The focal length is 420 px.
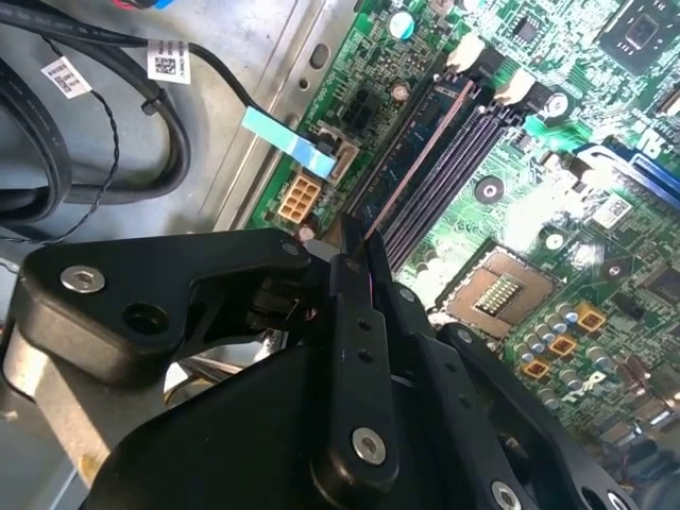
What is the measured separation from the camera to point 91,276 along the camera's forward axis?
71 mm

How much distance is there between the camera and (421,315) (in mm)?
117

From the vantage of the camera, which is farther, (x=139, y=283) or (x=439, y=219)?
(x=439, y=219)

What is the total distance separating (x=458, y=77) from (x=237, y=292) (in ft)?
0.342

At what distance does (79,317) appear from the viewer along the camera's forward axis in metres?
0.063

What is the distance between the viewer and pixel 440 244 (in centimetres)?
18.6

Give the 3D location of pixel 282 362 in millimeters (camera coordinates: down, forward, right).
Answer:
(21, 82, -11)

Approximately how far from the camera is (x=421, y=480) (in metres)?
0.067

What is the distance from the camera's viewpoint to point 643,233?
0.597 feet

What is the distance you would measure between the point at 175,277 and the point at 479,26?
0.131 meters

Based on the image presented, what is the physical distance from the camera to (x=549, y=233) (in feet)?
0.597

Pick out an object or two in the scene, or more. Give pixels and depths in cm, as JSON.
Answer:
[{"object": "ram", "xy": [421, 159], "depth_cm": 15.9}]

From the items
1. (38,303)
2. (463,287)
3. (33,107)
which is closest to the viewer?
(38,303)

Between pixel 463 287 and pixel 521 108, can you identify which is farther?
pixel 463 287

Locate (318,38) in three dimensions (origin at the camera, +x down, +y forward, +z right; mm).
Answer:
(-80, 156, -8)

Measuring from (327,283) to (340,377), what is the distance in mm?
43

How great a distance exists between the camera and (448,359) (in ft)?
0.306

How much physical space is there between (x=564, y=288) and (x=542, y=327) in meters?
0.023
